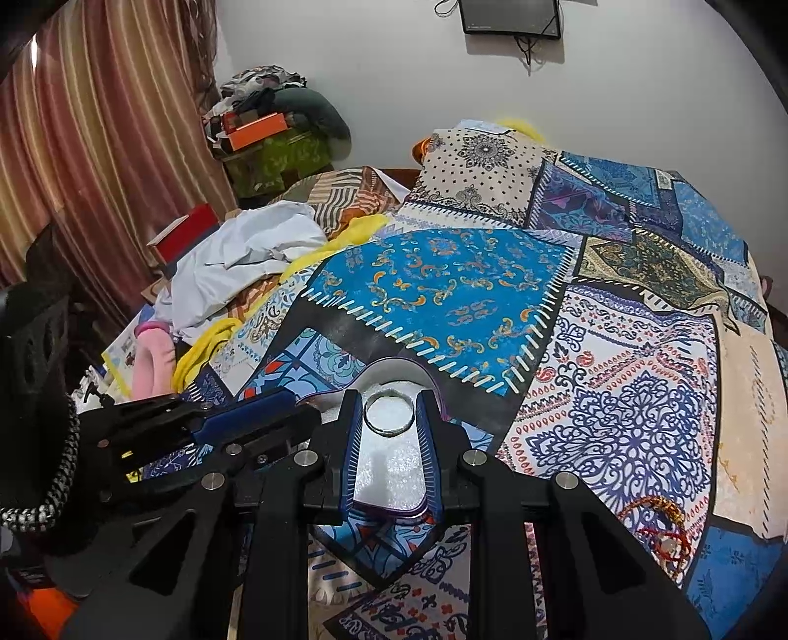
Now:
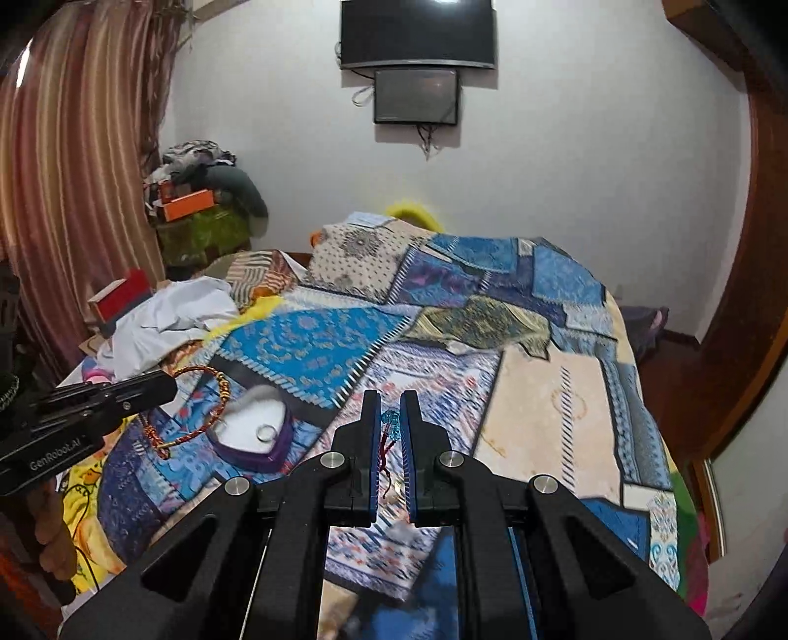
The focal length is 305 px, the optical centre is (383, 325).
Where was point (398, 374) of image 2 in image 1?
[594, 338]
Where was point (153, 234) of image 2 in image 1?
[220, 167]
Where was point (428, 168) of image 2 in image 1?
[529, 84]
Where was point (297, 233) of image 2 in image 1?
[385, 154]
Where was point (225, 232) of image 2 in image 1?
[303, 156]
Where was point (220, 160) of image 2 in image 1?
[289, 83]
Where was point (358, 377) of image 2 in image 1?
[541, 339]
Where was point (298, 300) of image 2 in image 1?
[409, 220]
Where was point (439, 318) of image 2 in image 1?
[609, 254]
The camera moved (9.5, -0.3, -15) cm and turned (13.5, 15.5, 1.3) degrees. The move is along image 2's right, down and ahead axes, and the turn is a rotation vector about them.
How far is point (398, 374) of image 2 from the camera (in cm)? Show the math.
In image 1: (594, 338)
Lens distortion: too large to triangulate
Estimated depth ~ 38.7 cm
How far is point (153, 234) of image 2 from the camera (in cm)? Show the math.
In image 1: (220, 167)
Lens distortion: too large to triangulate
Estimated depth ~ 136.2 cm
